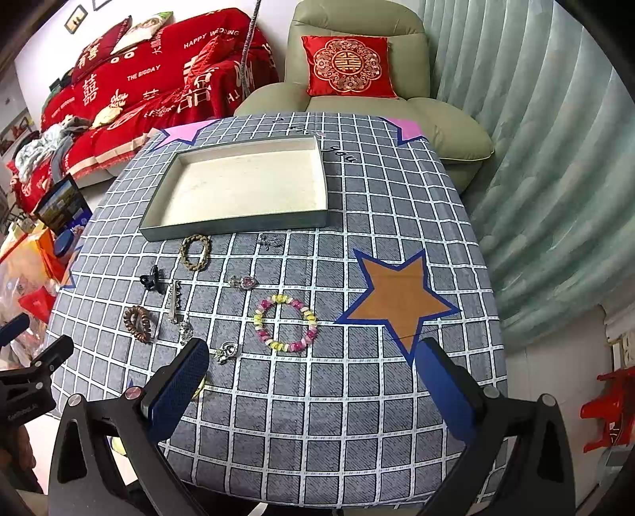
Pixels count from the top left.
the point at column 235, row 136 observed depth: 48 centimeters
the red cushion at column 347, row 66 observed depth: 79 centimeters
the point at column 505, row 378 observed depth: 22 centimeters
the point at column 137, row 98 observed depth: 106 centimeters
the point at column 439, row 156 observed depth: 71 centimeters
